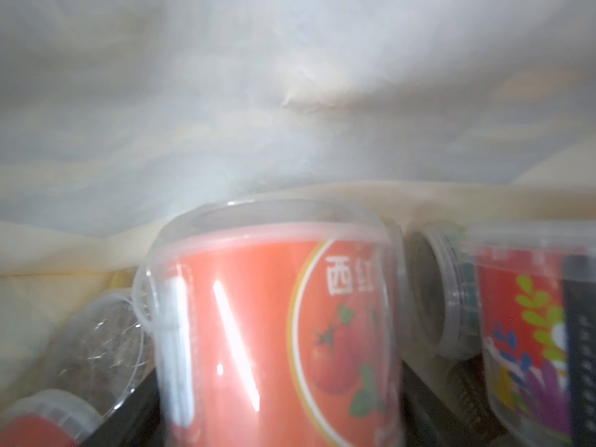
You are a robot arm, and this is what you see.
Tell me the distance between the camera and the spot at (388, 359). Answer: Relative to the camera, the spot at (388, 359) sits at a depth of 7.2 cm.
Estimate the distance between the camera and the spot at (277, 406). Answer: The photo places the spot at (277, 406) at a depth of 5.9 cm.
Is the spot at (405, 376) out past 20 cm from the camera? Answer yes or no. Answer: no
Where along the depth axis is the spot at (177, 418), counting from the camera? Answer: From the lens, the spot at (177, 418) is about 6.2 cm away.
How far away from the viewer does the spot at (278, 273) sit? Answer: From the viewpoint of this photo, the spot at (278, 273) is 6.0 cm away.
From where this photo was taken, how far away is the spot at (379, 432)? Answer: The camera depth at the spot at (379, 432) is 6.3 cm.
